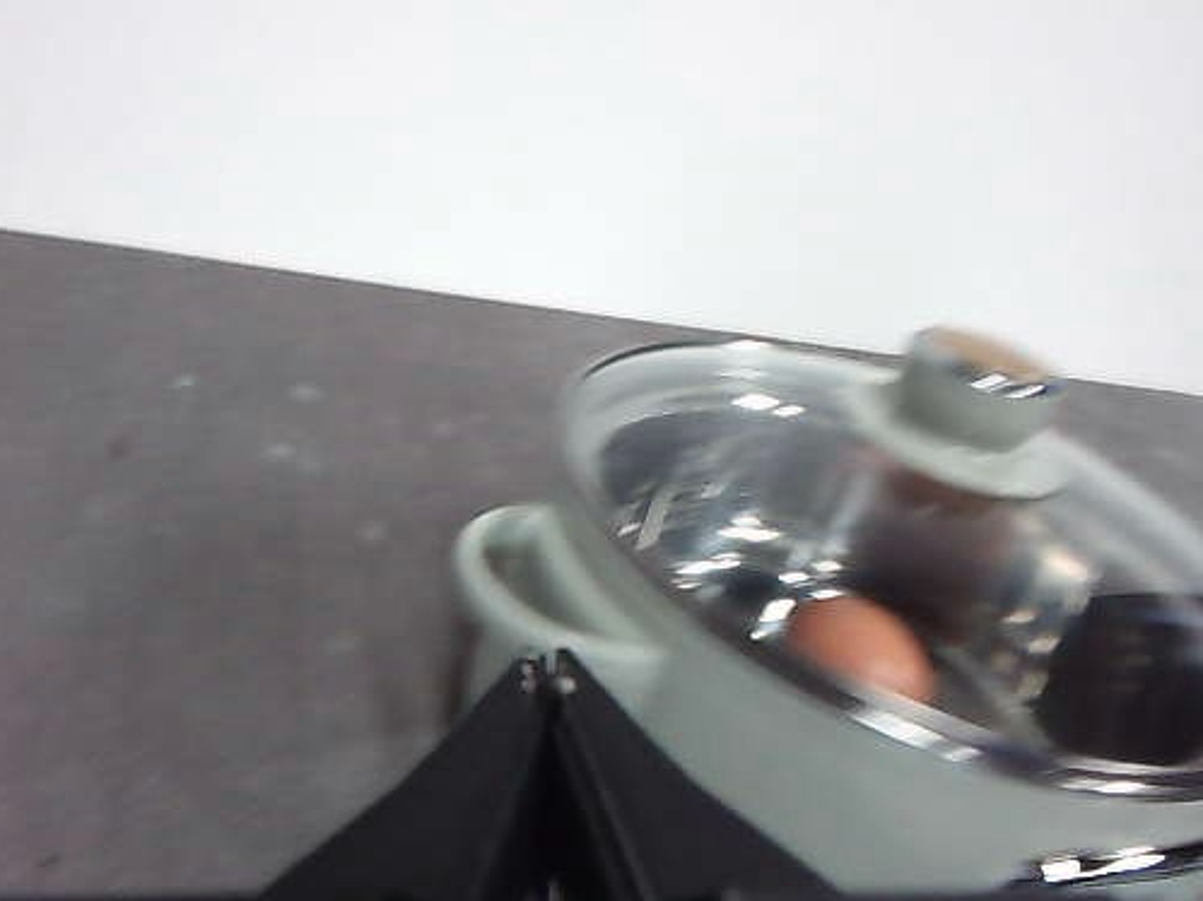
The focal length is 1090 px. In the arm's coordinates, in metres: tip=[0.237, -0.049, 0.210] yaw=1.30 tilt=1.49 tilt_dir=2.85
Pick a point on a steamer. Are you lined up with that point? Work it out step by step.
Steamer: pixel (722, 707)
Where the gripper would land, going straight down: below the picture
Gap right in the picture ≈ 0.064 m
Gap up in the picture ≈ 0.111 m
Picture right, in the arm's axes = (cos(yaw), sin(yaw)) = (cos(1.30), sin(1.30)) = (0.267, 0.964)
Picture up, in the arm's axes = (-sin(yaw), cos(yaw)) = (-0.964, 0.267)
Move = gap right * picture right + gap up * picture up = 0.064 * (0.267, 0.964) + 0.111 * (-0.964, 0.267) = (-0.090, 0.091) m
Goal = tip + move = (0.237, -0.049) + (-0.090, 0.091) = (0.147, 0.042) m
Length of the move = sqrt((-0.090)^2 + 0.091^2) = 0.128 m
Lined up (within 0.02 m)? 0.128 >= 0.02, so no
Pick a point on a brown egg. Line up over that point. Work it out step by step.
Brown egg: pixel (864, 646)
Where the gripper would land, going straight down: below the picture
Gap right in the picture ≈ 0.137 m
Gap up in the picture ≈ 0.201 m
Picture right, in the arm's axes = (cos(yaw), sin(yaw)) = (cos(1.30), sin(1.30)) = (0.267, 0.964)
Picture up, in the arm's axes = (-sin(yaw), cos(yaw)) = (-0.964, 0.267)
Move = gap right * picture right + gap up * picture up = 0.137 * (0.267, 0.964) + 0.201 * (-0.964, 0.267) = (-0.157, 0.186) m
Goal = tip + move = (0.237, -0.049) + (-0.157, 0.186) = (0.080, 0.137) m
Length of the move = sqrt((-0.157)^2 + 0.186^2) = 0.243 m
Lined up before moving (within 0.02 m)? 0.243 >= 0.02, so no
